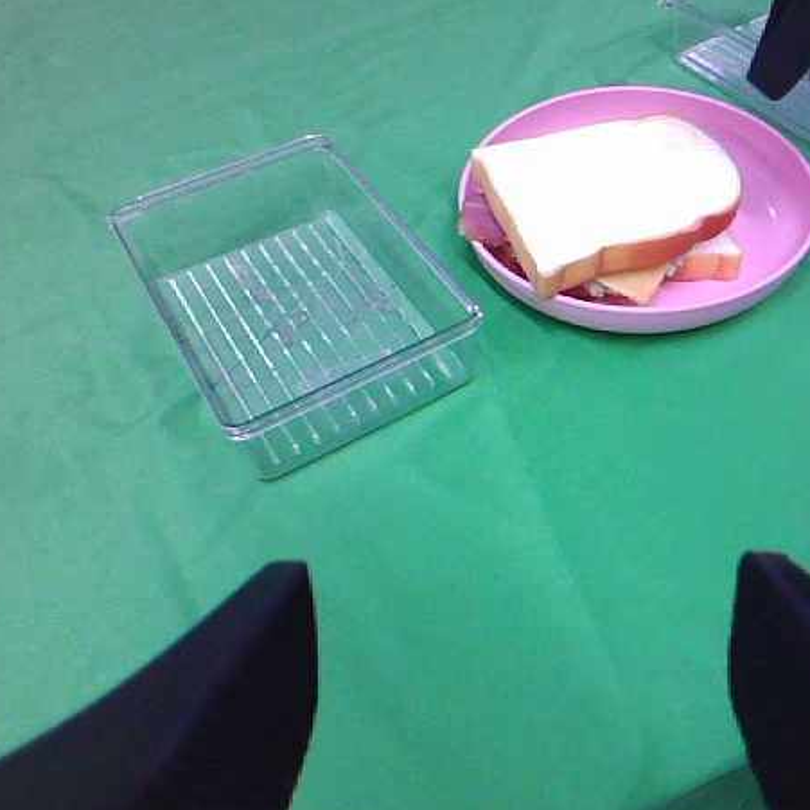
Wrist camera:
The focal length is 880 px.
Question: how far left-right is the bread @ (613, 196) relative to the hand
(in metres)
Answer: That's 0.057 m right.

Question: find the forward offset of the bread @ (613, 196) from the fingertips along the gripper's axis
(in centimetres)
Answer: Roughly 39.1 cm.

